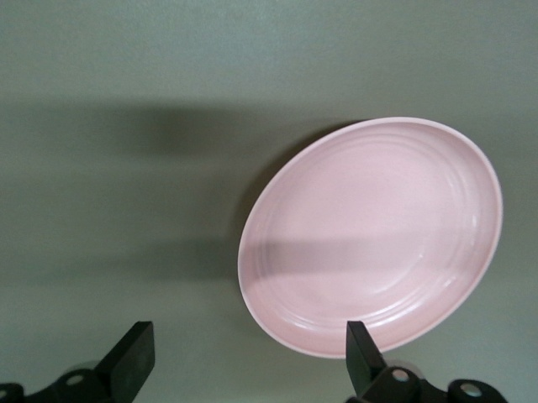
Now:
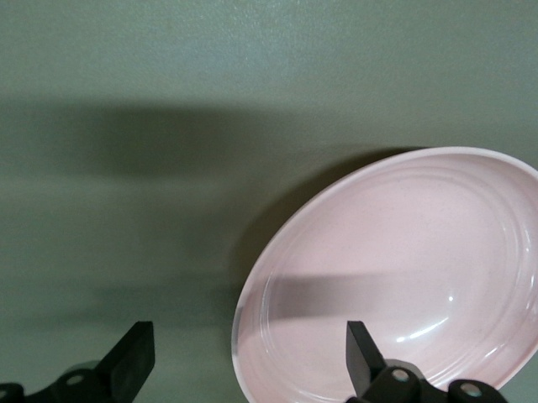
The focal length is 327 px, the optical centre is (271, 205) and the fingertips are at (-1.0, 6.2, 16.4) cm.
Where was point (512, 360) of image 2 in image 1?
[465, 284]
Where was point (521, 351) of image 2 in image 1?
[471, 276]
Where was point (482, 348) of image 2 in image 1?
[442, 276]
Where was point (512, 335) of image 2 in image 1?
[465, 263]
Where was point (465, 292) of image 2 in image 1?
[425, 235]
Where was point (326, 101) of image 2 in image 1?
[303, 86]
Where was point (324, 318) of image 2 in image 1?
[312, 273]
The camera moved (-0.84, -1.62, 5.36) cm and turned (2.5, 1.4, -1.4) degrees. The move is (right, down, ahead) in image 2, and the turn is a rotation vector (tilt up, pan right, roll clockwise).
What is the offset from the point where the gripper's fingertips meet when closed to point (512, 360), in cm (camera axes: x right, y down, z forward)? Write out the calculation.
Same point in image 1: (465, 284)
Lens distortion: small
Corrected for the turn = (465, 284) rotated by (-2.5, -1.4, 1.4) degrees = (454, 303)
Disparity in x = 454 - 512 = -58 px
Pixels from centre = 454 - 271 = 183 px
Depth = (focal length * move right - pixels from centre * move ahead) / disparity = (327 * (-0.84) - 183 * 5.36) / (-58) = (-274.68 - 980.88) / (-58) = -1255.56 / (-58) = 21.6 cm
Right of the camera: about 16.0 cm
Down from the camera: about 10.4 cm
From the fingertips = (right, down, depth) - fingertips = (16.0, 10.4, 21.6) - (-1.0, 6.2, 16.4) = (17.0, 4.2, 5.2) cm
If I closed now, would that point be between the fingertips? no
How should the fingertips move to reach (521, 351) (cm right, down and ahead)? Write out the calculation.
Same point in image 1: (471, 276)
Lens distortion: small
Corrected for the turn = (471, 276) rotated by (-2.5, -1.4, 1.4) degrees = (460, 295)
Disparity in x = 460 - 521 = -61 px
Pixels from centre = 460 - 271 = 189 px
Depth = (focal length * move right - pixels from centre * move ahead) / disparity = (327 * (-0.84) - 189 * 5.36) / (-61) = (-274.68 - 1013.04) / (-61) = -1287.72 / (-61) = 21.1 cm
Right of the camera: about 16.3 cm
Down from the camera: about 9.5 cm
From the fingertips = (right, down, depth) - fingertips = (16.3, 9.5, 21.1) - (-1.0, 6.2, 16.4) = (17.3, 3.3, 4.7) cm
If I closed now, would that point be between the fingertips? no
